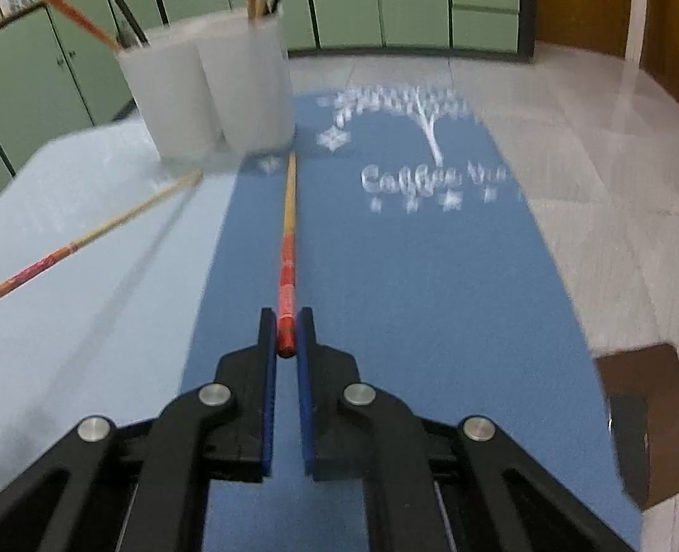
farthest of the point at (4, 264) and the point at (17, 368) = the point at (4, 264)
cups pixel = (215, 92)
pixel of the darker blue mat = (410, 287)
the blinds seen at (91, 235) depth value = no blinds in view
